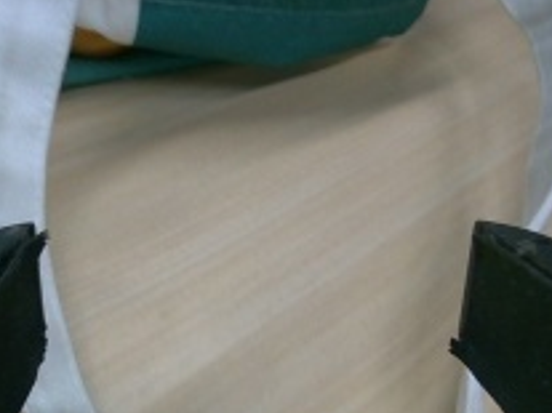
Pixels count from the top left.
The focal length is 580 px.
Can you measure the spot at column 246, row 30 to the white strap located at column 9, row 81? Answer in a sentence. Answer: Taking depth into account, the spot at column 246, row 30 and the white strap located at column 9, row 81 are 8.8 cm apart.
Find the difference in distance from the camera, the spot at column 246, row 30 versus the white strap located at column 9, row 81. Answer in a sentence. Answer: Depth-wise, the spot at column 246, row 30 exceeds the white strap located at column 9, row 81 by 5.7 cm.
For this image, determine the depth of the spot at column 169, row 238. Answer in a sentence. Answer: The camera's distance to the spot at column 169, row 238 comes out to 18.6 cm.
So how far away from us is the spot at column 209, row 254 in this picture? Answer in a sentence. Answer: The depth of the spot at column 209, row 254 is 18.7 cm.
